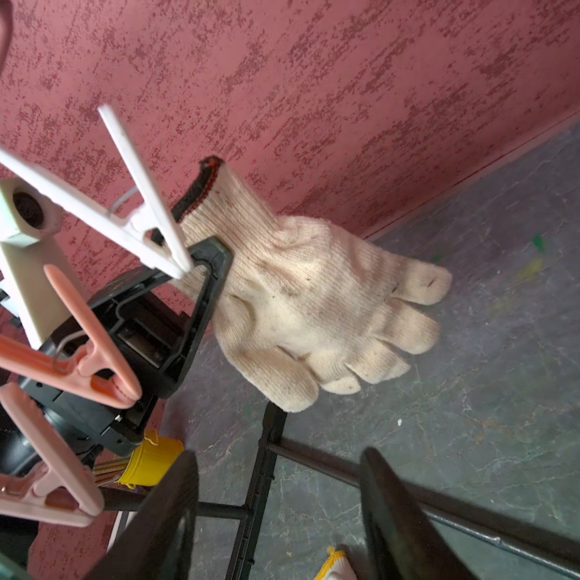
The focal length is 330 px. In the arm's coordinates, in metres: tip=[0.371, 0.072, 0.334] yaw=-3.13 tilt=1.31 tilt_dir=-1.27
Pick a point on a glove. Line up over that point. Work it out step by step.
Glove: at (312, 319)
Going straight down, the gripper lands at: (566, 548)
Gap right in the image ≈ -0.024 m
Gap up in the image ≈ 0.088 m
Image right, in the arm's axes = (cos(yaw), sin(yaw)) = (cos(-3.13), sin(-3.13)) = (-1.000, -0.012)
Image up, in the arm's axes = (-sin(yaw), cos(yaw)) = (0.012, -1.000)
Move = gap right × image right + gap up × image up = -0.024 × (-1.000, -0.012) + 0.088 × (0.012, -1.000) = (0.025, -0.088) m
Target = tip + move = (0.371, 0.072) + (0.025, -0.088) = (0.396, -0.016) m
Length of the move = √(0.025² + (-0.088)²) = 0.091 m
Lined up already (within 0.02 m)? 0.091 ≥ 0.02, so no
